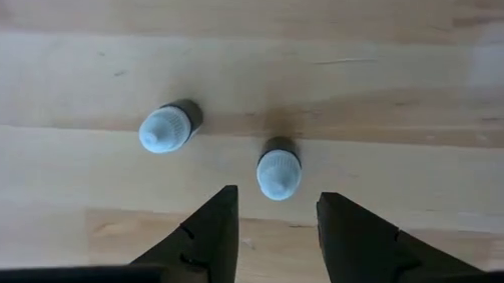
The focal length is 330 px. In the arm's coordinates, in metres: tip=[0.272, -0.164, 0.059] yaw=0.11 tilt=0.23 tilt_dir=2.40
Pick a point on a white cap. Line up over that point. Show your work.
White cap: at (280, 165)
Spot straight below the gripper: (284, 189)
Gap right in the picture ~ -0.002 m
Gap up in the picture ~ 0.008 m
Picture right, in the arm's axes = (cos(yaw), sin(yaw)) = (cos(0.11), sin(0.11)) = (0.994, 0.110)
Picture up, in the arm's axes = (-sin(yaw), cos(yaw)) = (-0.110, 0.994)
Move = gap right * picture right + gap up * picture up = -0.002 * (0.994, 0.110) + 0.008 * (-0.110, 0.994) = (-0.003, 0.008) m
Goal = tip + move = (0.272, -0.164) + (-0.003, 0.008) = (0.269, -0.156) m
Length of the move = sqrt((-0.003)**2 + 0.008**2) = 0.009 m
Lined up already (within 0.02 m)? 0.009 < 0.02, so yes
